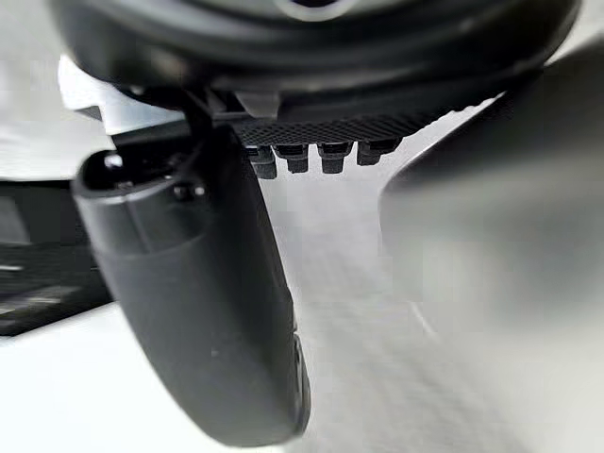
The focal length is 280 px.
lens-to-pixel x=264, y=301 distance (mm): 61
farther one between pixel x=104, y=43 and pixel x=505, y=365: pixel x=505, y=365
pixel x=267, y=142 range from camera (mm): 79
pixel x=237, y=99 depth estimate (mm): 55
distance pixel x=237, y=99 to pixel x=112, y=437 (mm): 750
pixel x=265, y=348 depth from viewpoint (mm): 61
